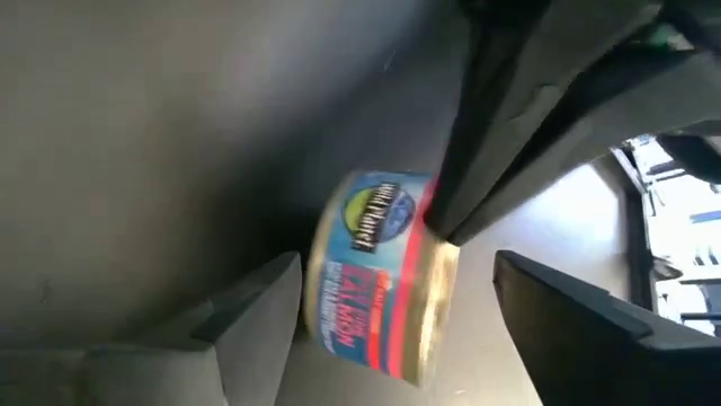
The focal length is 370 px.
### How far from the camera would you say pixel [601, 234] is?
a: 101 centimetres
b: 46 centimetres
b

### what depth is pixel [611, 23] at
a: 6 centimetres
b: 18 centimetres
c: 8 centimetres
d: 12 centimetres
c

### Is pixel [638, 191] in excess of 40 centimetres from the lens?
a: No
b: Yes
b

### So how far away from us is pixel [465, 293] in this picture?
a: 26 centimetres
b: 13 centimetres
a

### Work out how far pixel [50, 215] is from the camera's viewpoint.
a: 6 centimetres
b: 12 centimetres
b

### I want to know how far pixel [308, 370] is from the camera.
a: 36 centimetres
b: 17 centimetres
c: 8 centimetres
b

